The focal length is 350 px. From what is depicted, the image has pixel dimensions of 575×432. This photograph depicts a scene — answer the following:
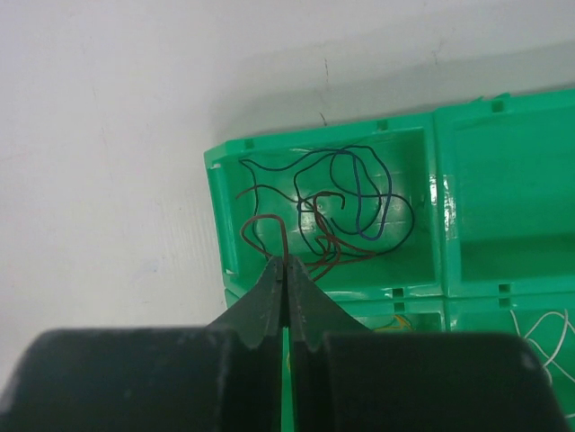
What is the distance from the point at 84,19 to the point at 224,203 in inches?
9.17

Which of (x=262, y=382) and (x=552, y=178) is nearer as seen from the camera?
(x=262, y=382)

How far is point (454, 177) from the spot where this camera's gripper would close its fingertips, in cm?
12.9

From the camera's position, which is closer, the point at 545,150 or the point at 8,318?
the point at 545,150

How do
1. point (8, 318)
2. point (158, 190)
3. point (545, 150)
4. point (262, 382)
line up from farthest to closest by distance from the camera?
point (8, 318)
point (158, 190)
point (545, 150)
point (262, 382)

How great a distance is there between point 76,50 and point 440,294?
39.0cm

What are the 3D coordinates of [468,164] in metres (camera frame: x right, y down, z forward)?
(0.145, -0.046, 0.282)

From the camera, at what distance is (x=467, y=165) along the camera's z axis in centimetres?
28.2

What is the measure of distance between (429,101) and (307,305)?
9.99 inches

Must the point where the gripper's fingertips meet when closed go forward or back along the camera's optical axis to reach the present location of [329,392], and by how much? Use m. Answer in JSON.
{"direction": "back", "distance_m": 0.117}

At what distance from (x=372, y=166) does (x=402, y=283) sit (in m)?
0.107

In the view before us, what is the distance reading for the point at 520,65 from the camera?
0.882ft

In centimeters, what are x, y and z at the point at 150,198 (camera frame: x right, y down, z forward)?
(-13.7, -2.2, 34.8)

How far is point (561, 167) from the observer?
0.887 feet

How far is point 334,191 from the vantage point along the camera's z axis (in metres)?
0.308

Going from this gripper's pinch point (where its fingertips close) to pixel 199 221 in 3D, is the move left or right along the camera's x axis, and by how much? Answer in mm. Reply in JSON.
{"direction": "left", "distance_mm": 85}

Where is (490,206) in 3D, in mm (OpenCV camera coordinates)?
(164, -12, 284)

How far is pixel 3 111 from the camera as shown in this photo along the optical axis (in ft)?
1.200

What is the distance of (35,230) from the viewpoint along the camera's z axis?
1.251 feet

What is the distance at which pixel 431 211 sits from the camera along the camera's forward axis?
222 mm

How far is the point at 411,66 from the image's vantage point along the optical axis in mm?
284

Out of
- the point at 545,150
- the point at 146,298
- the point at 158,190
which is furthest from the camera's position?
the point at 146,298

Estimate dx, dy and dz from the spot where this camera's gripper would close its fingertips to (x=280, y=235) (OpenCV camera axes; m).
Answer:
(-0.006, -0.004, 0.175)

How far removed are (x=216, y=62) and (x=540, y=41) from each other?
261 mm

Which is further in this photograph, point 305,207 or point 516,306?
point 305,207

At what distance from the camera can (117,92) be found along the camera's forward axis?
1.106 ft
